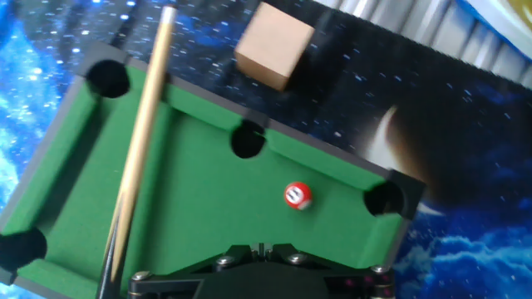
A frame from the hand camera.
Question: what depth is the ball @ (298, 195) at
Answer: 13.3 inches.

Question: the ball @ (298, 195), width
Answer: 1.0 inches.

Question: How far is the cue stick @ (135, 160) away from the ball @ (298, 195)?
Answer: 5.8 inches.

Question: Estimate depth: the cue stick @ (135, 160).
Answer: 13.0 inches.

